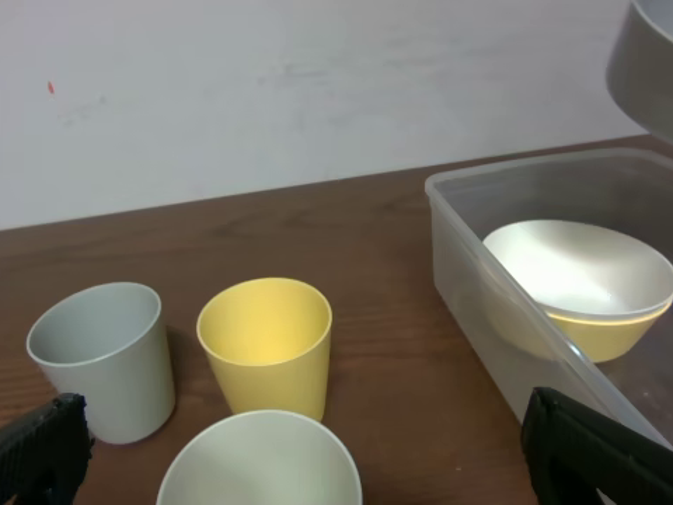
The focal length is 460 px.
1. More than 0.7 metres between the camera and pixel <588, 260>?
No.
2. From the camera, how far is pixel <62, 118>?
0.494 metres.
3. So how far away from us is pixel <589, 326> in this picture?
0.287 metres.
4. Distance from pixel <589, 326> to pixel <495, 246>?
0.106 metres.
